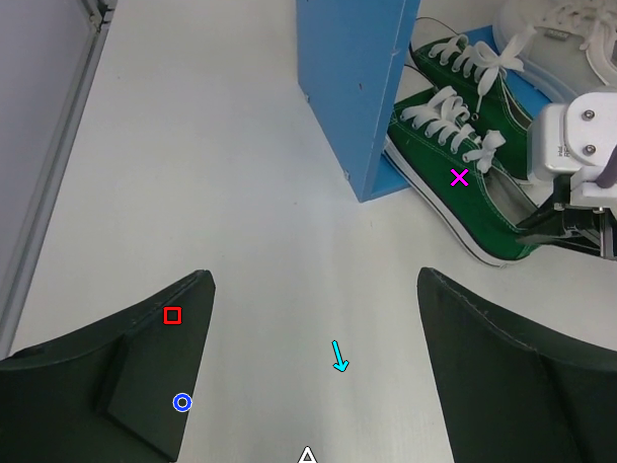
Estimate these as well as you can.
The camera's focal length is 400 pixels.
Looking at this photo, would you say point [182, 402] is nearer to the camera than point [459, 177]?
yep
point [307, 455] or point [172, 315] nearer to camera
point [172, 315]
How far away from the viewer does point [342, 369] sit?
~36.1 centimetres
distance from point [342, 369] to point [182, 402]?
~26.5 centimetres
